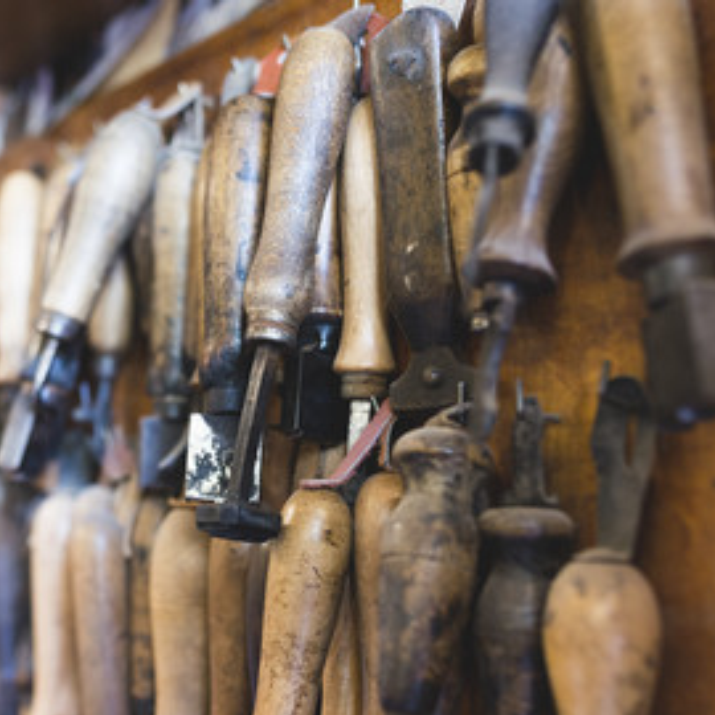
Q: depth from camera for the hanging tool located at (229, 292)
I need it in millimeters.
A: 604
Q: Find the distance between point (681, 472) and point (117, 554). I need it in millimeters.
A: 251
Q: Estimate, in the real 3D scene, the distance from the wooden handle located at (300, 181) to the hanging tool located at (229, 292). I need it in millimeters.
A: 47
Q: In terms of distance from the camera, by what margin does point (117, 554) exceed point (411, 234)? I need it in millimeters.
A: 122
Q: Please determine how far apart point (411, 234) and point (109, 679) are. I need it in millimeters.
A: 232
